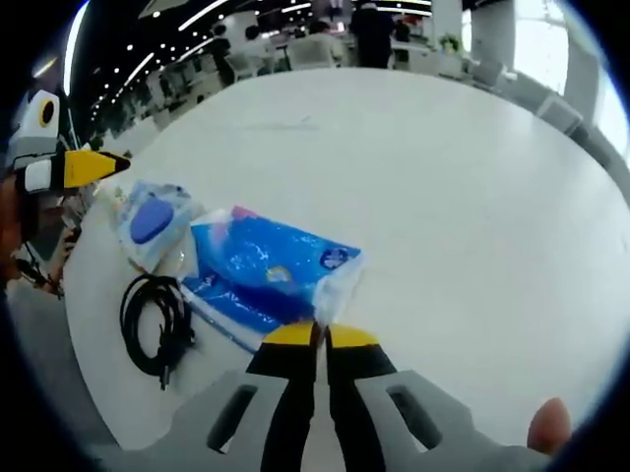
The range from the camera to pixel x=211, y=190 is 9.9 inches.
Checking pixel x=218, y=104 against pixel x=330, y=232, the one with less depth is pixel x=330, y=232.
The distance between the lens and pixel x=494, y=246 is 5.6 inches.
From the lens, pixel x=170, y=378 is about 4.5 inches away.
